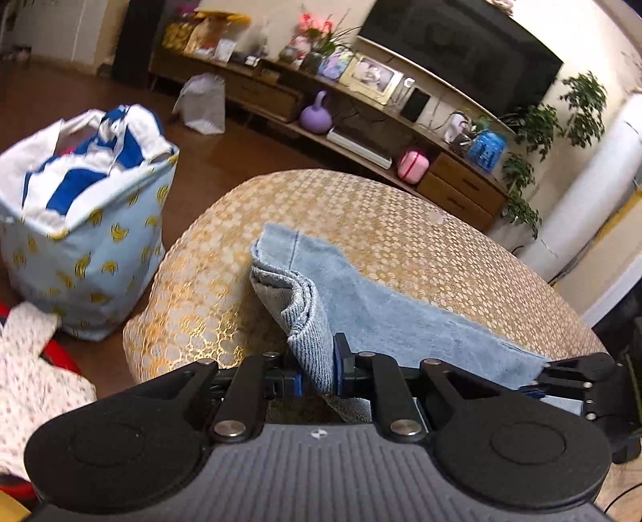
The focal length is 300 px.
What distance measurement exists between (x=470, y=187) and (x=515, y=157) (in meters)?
0.470

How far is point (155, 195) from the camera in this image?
53.9 cm

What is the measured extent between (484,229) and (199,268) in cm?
173.1

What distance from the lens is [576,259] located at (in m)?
1.506

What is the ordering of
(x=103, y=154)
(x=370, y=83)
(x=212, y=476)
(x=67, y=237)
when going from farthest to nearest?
(x=370, y=83), (x=103, y=154), (x=67, y=237), (x=212, y=476)

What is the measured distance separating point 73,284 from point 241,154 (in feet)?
4.053

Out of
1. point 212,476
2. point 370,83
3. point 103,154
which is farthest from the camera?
point 370,83

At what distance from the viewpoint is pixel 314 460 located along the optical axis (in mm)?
51

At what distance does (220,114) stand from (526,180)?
1.851 metres

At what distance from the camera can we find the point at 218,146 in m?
1.422

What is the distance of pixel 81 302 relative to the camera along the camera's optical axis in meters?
0.423

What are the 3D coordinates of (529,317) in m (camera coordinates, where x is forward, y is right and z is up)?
(0.478, 0.414, -0.099)

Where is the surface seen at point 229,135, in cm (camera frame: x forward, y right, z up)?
(155.7, -51.0, 74.9)

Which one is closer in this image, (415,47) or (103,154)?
(103,154)

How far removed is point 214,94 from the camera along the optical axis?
52.89 inches

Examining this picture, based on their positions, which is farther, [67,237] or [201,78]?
[201,78]

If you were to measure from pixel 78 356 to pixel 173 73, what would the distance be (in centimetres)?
188.0

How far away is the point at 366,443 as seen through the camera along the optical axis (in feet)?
0.181

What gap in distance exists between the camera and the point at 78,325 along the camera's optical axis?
0.466 meters

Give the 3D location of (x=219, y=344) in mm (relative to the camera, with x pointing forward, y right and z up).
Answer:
(211, -74, -58)

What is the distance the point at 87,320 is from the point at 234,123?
1576mm

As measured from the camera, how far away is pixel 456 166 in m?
1.449

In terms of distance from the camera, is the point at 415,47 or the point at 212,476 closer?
the point at 212,476
